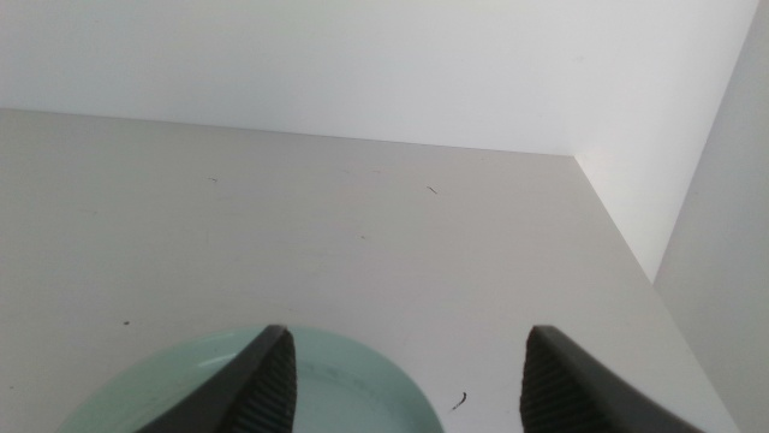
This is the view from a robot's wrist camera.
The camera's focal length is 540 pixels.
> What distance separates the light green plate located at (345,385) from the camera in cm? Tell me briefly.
Approximately 31.5 cm.
